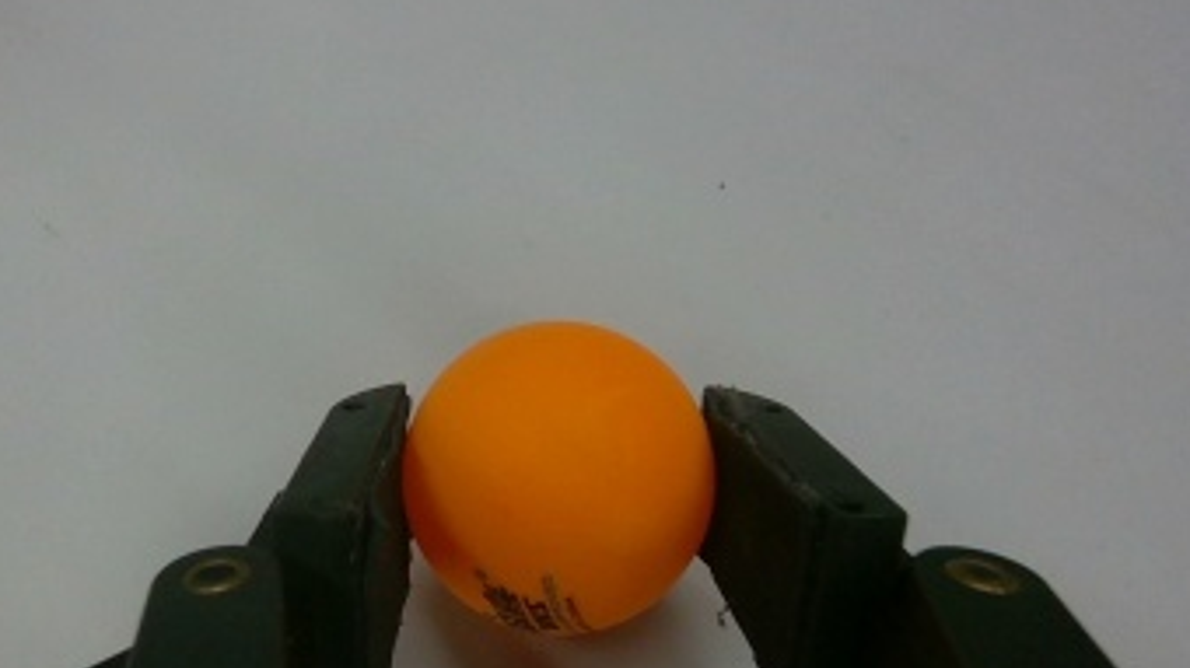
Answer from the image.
- true width of the orange ball: 3 centimeters
- the orange ball camera range: 7 centimeters
